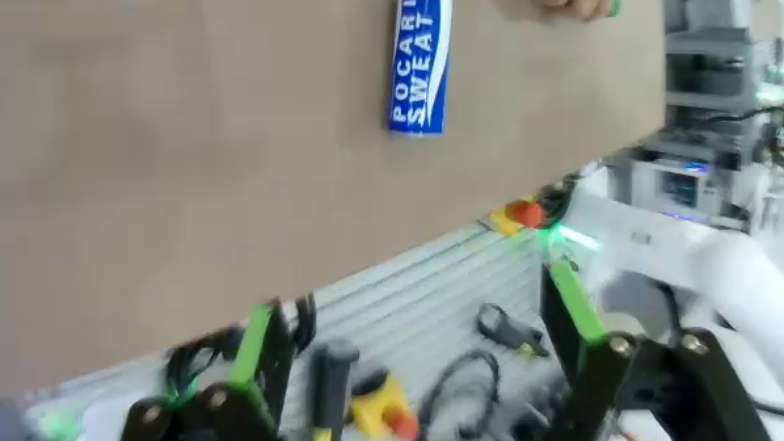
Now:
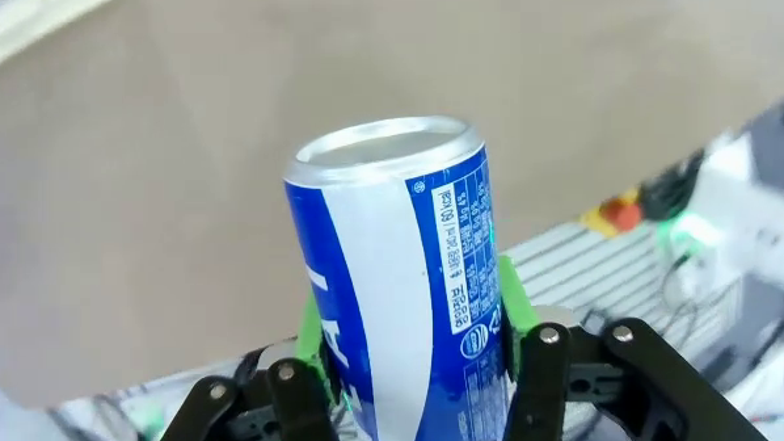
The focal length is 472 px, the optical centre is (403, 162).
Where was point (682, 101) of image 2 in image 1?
[579, 127]
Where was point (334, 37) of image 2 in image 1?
[355, 23]
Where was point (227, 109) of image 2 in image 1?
[250, 69]
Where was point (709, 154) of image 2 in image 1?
[582, 176]
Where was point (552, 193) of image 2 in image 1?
[489, 188]
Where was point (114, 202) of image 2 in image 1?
[106, 150]
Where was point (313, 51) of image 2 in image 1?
[336, 32]
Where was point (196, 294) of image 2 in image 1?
[178, 264]
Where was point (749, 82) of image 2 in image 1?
[624, 119]
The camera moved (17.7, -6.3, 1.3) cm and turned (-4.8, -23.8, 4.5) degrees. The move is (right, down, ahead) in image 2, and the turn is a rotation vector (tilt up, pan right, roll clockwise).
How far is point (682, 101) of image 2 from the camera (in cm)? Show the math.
In image 1: (579, 127)
Lens distortion: too large to triangulate
Depth: about 49.6 cm
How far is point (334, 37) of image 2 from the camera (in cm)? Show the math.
In image 1: (355, 23)
Lens distortion: small
Without the rotation = (355, 23) rotated by (4.8, 23.8, -4.5) degrees = (544, -32)
Parallax in x = 544 - 334 = 210 px
Pixels from centre = 544 - 403 = 141 px
Depth = (focal length * move right - pixels from centre * move ahead) / parallax = (472 * 17.7 - 141 * 1.3) / 210 = (8354.4 - 183.3) / 210 = 8171.1 / 210 = 38.9 cm
